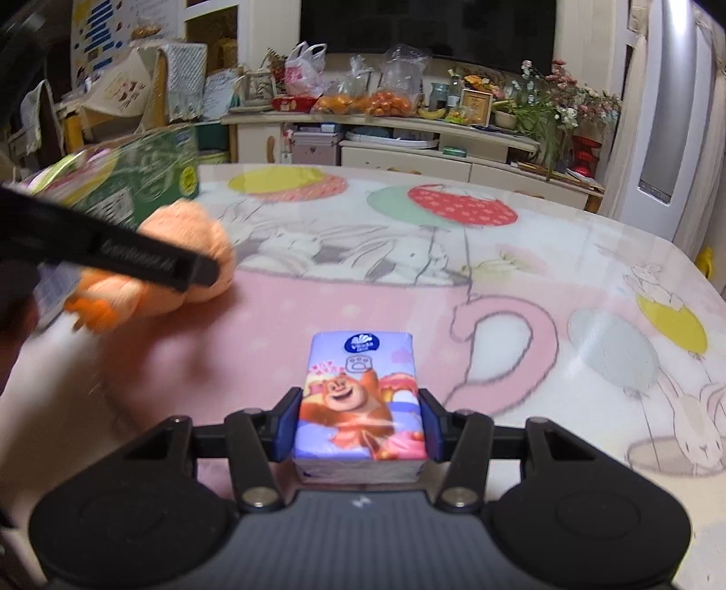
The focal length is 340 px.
(1) Has pixel column 116, row 420 got more than 0.093 meters of space between it and the camera? Answer yes or no.
Solution: Yes
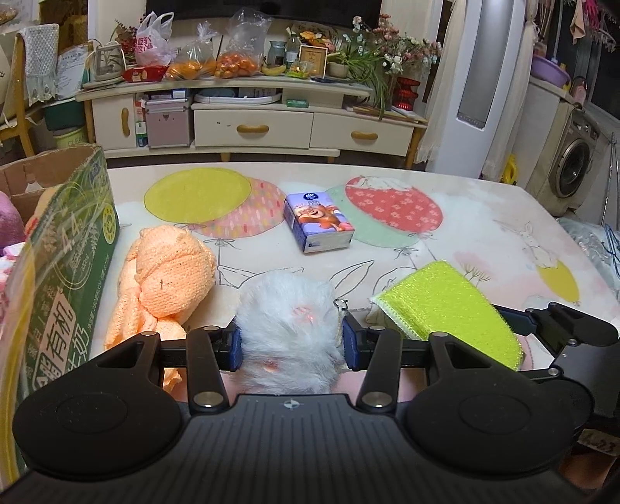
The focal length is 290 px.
(2) Has pixel column 508, row 128 got more than 0.48 meters of space between it and the camera? Answer yes or no.
Solution: Yes
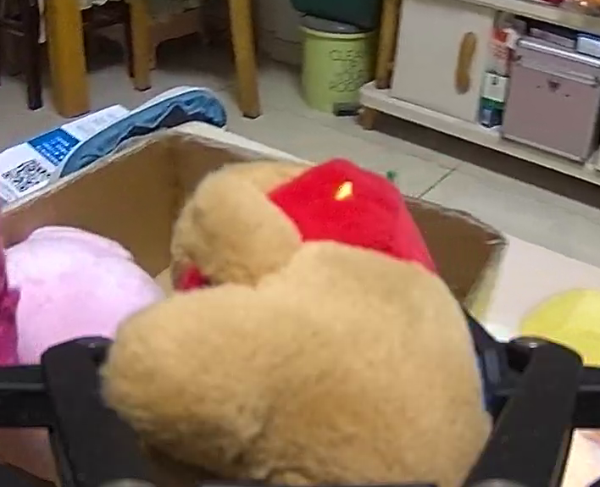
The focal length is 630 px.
(3) Has pixel column 162, row 20 got more than 3 meters of space between it and the camera? Answer yes or no.
Solution: No
